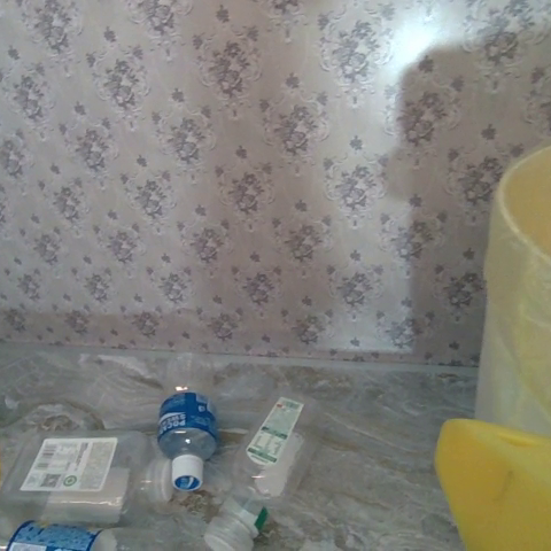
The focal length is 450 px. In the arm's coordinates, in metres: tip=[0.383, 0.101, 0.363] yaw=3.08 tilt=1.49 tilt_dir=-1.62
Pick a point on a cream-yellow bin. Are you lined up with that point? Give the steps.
Cream-yellow bin: pixel (527, 379)
Going straight down, the gripper lands: below the image
Error right in the image ≈ 0.139 m
Error up in the image ≈ 0.099 m
Image right, in the arm's axes = (cos(yaw), sin(yaw)) = (cos(3.08), sin(3.08)) = (-0.998, 0.062)
Image up, in the arm's axes = (-sin(yaw), cos(yaw)) = (-0.062, -0.998)
Move = error right · image right + error up · image up = 0.139 · (-0.998, 0.062) + 0.099 · (-0.062, -0.998) = (-0.145, -0.090) m
Target = tip + move = (0.383, 0.101) + (-0.145, -0.090) = (0.238, 0.011) m
Distance to move = √((-0.145)² + (-0.090)²) = 0.171 m
Lined up (within 0.02 m)? 0.171 ≥ 0.02, so no
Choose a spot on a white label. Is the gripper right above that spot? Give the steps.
White label: pixel (68, 464)
Going straight down, the gripper lands: below the image
Error right in the image ≈ -0.196 m
Error up in the image ≈ 0.233 m
Image right, in the arm's axes = (cos(yaw), sin(yaw)) = (cos(3.08), sin(3.08)) = (-0.998, 0.062)
Image up, in the arm's axes = (-sin(yaw), cos(yaw)) = (-0.062, -0.998)
Move = error right · image right + error up · image up = -0.196 · (-0.998, 0.062) + 0.233 · (-0.062, -0.998) = (0.181, -0.245) m
Target = tip + move = (0.383, 0.101) + (0.181, -0.245) = (0.564, -0.144) m
Distance to move = √(0.181² + (-0.245)²) = 0.305 m
Lined up (within 0.02 m)? 0.305 ≥ 0.02, so no
